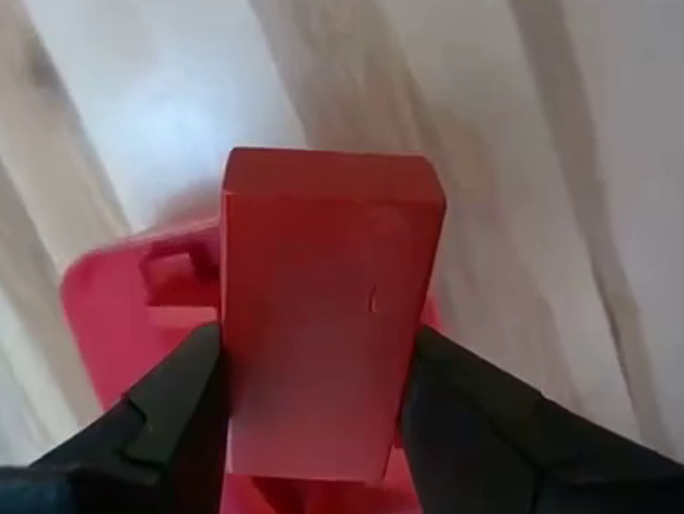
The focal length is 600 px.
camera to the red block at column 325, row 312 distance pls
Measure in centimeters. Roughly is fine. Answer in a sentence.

The z-distance from the camera to the red block at column 325, row 312 is 8 cm.

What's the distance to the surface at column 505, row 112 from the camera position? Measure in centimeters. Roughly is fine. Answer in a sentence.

The image puts the surface at column 505, row 112 at a depth of 24 cm.

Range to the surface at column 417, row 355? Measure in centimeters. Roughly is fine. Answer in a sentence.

The distance between the lens and the surface at column 417, row 355 is 9 cm.

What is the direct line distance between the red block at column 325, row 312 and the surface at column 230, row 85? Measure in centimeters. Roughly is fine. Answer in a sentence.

A string stretched from the red block at column 325, row 312 to the surface at column 230, row 85 would measure 18 cm.

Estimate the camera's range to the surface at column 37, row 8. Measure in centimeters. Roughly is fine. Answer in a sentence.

The surface at column 37, row 8 lies at roughly 22 cm from the camera.

